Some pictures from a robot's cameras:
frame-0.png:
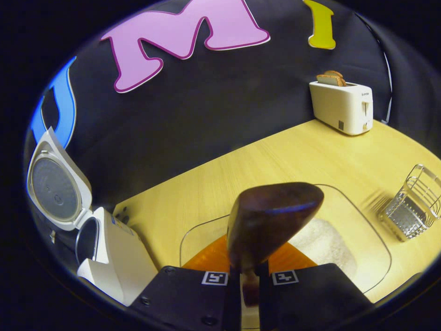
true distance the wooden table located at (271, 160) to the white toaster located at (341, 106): 0.274 meters.
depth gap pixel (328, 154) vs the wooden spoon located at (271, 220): 0.258 meters.
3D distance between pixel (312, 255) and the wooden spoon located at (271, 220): 0.190 meters.
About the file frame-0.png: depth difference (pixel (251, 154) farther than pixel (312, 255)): 0.295 meters.
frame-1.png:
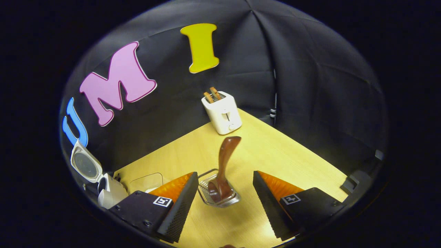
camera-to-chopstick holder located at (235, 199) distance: 0.191 meters.
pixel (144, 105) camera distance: 0.393 meters.
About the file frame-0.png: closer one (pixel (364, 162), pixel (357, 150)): Pixel (364, 162).
